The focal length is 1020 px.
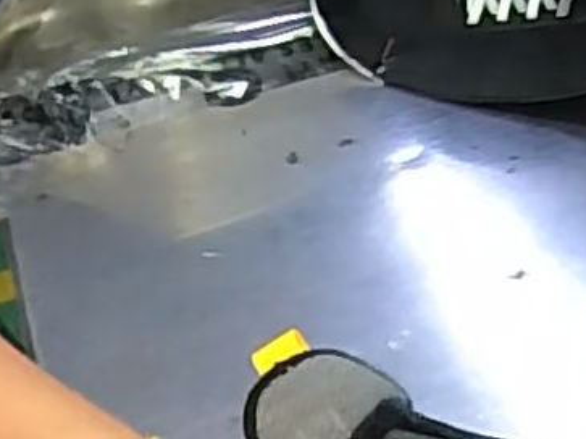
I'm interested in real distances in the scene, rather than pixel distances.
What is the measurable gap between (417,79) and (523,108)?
0.238 feet

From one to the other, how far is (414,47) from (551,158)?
0.128m

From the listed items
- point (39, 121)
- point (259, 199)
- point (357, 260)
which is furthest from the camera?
point (39, 121)

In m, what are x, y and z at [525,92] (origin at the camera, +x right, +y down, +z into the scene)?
(0.132, -0.072, 0.568)

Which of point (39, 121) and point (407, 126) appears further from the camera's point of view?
point (39, 121)

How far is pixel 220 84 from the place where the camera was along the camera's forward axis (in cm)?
64.0

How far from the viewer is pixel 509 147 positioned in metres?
0.543

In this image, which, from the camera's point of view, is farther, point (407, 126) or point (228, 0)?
point (228, 0)

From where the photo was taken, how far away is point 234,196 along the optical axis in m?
0.565

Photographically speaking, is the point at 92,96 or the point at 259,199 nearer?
the point at 259,199

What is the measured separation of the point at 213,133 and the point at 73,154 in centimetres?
8.0

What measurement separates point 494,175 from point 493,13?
0.134 meters

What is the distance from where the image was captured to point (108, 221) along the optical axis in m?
0.567

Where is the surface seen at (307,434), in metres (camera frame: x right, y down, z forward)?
(0.005, 0.065, 0.307)

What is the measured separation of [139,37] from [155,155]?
101 mm

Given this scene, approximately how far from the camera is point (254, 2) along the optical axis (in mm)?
656

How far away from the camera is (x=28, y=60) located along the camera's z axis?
0.646 meters

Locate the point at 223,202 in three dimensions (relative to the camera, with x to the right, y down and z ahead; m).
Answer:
(-0.037, -0.009, 0.564)

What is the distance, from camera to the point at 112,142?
604mm

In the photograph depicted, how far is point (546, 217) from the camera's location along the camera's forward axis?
0.496 metres

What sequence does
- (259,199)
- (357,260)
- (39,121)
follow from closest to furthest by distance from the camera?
(357,260) < (259,199) < (39,121)

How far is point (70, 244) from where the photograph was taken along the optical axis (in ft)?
1.819

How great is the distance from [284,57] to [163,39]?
79mm
